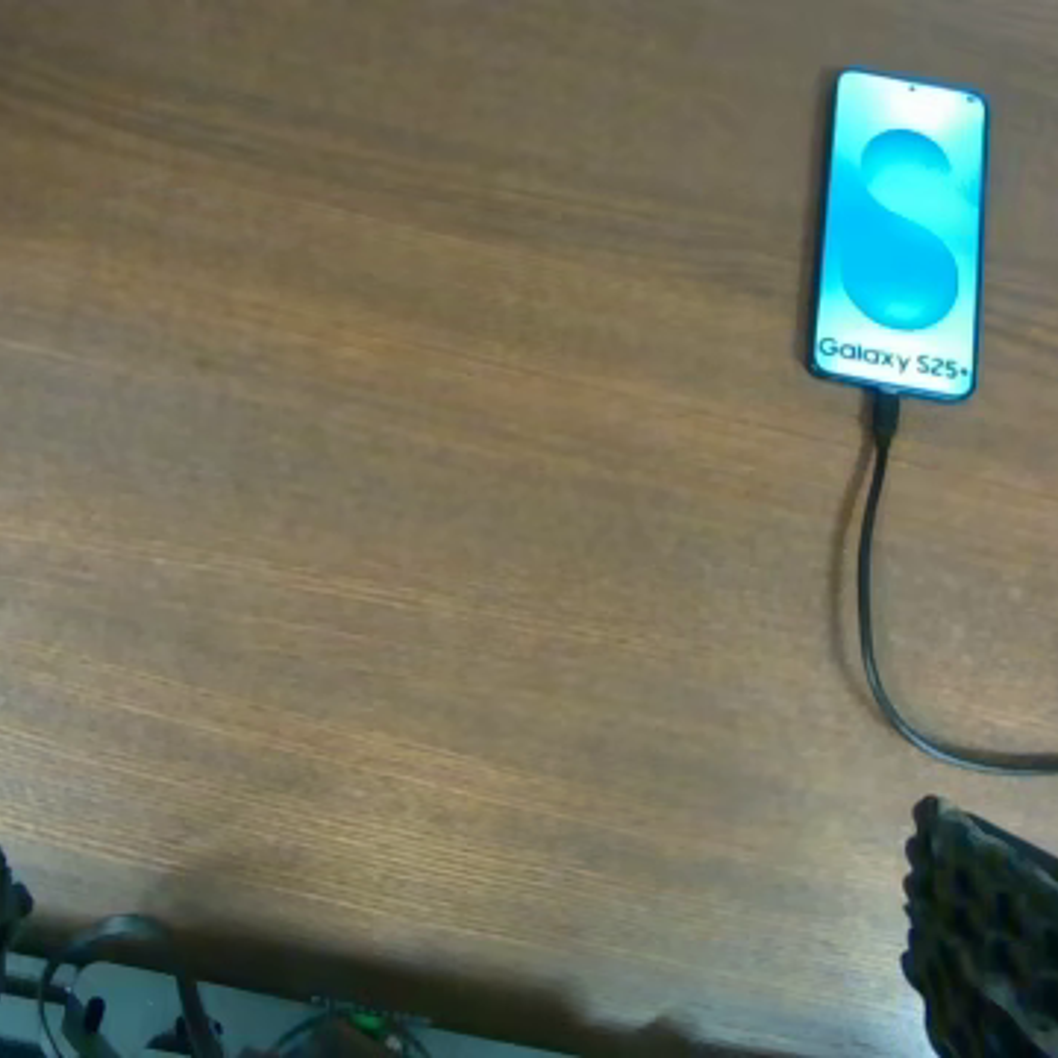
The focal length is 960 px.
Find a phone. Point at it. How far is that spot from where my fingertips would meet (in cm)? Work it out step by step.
Where the fingertips would meet: pixel (459, 868), depth ≈ 9.5 cm
Phone: pixel (909, 145), depth ≈ 44.0 cm
Forward = object depth - fingertip depth = 44.0 - 9.5 = 34.5 cm
Right of the fingertips ≈ 20.5 cm
Down from the fingertips ≈ -21.3 cm
Straight-line distance = sqrt(forward^2 + right^2 + down^2) = sqrt(34.5^2 + 20.5^2 + (-21.3)^2) = 45.4 cm
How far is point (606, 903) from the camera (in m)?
0.365
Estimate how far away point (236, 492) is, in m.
0.385
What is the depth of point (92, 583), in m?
0.372
